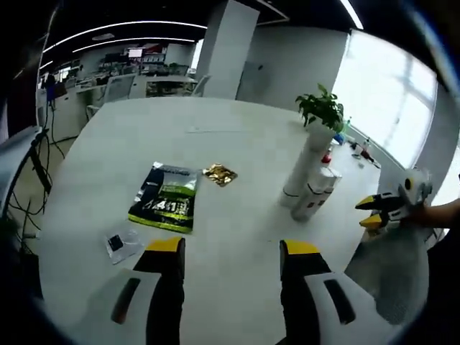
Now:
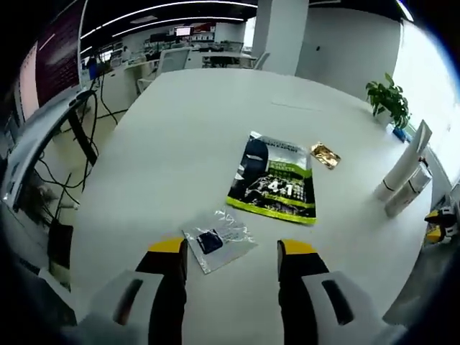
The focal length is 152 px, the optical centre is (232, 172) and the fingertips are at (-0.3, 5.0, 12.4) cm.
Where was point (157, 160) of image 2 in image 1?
[90, 189]
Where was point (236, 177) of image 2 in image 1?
[136, 199]
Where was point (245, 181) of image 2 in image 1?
[142, 202]
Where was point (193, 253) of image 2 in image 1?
[107, 250]
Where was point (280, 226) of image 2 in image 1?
[164, 233]
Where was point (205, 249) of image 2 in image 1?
[113, 248]
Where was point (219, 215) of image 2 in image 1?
[123, 226]
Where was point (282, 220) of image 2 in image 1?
[166, 229]
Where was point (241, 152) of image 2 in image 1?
[143, 180]
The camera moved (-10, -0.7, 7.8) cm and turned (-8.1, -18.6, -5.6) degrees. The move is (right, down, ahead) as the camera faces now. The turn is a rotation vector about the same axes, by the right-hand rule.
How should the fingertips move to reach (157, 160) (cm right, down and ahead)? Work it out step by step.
In image 1: (90, 189)
Lens distortion: too large to triangulate
Estimated depth ≈ 22.3 cm
Right of the camera ≈ -12.0 cm
Down from the camera ≈ -1.9 cm
Offset = (right, down, depth) - fingertips = (-12.0, -1.9, 22.3) - (-0.3, 5.0, 12.4) = (-11.7, -6.9, 9.9) cm
Between the fingers? no
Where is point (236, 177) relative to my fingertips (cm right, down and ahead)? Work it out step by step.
In image 1: (136, 199)
Lens distortion: too large to triangulate
Estimated depth ≈ 21.0 cm
Right of the camera = (x - centre x) * depth / focal length = (236 - 232) * 21.0 / 152 = 0.6 cm
Down from the camera = (y - centre y) * depth / focal length = (177 - 172) * 21.0 / 152 = 0.7 cm
Offset = (right, down, depth) - fingertips = (0.6, 0.7, 21.0) - (-0.3, 5.0, 12.4) = (0.9, -4.3, 8.6) cm
Between the fingers? no
